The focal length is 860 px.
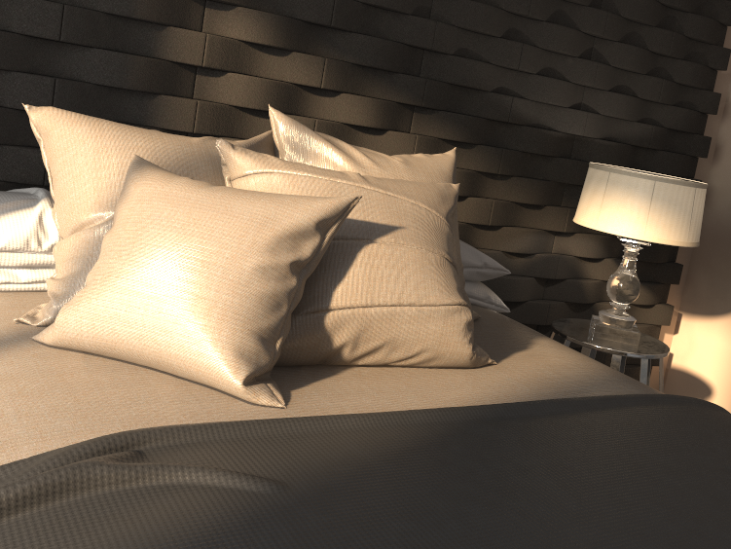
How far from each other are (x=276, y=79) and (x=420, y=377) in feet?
4.12

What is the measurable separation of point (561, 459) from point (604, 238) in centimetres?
228

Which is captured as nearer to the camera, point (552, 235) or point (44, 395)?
point (44, 395)

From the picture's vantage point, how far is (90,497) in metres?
1.15

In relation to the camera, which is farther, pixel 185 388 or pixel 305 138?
pixel 305 138

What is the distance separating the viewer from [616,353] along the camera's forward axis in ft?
9.86

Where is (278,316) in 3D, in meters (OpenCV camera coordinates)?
(-0.16, 0.08, 1.62)

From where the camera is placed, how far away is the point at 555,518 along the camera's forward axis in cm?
127

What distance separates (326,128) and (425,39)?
1.58 feet

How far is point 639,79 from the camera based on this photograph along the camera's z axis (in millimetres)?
3496

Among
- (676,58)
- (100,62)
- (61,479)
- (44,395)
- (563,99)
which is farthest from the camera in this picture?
(676,58)

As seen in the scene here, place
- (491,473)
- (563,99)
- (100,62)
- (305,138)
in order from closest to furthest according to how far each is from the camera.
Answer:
1. (491,473)
2. (305,138)
3. (100,62)
4. (563,99)

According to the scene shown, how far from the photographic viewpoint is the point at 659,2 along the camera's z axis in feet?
11.3

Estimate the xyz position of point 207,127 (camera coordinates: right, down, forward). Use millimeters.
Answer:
(-476, -448, 2610)

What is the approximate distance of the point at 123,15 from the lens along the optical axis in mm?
2406

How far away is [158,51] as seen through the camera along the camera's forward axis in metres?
2.50

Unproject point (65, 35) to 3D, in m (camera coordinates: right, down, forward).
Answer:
(-0.81, -0.65, 2.34)

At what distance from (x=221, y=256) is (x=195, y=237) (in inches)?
2.7

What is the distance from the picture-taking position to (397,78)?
291 cm

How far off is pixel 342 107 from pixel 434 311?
3.89ft

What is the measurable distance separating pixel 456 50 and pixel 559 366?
1.37 meters

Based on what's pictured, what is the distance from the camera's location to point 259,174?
192 cm
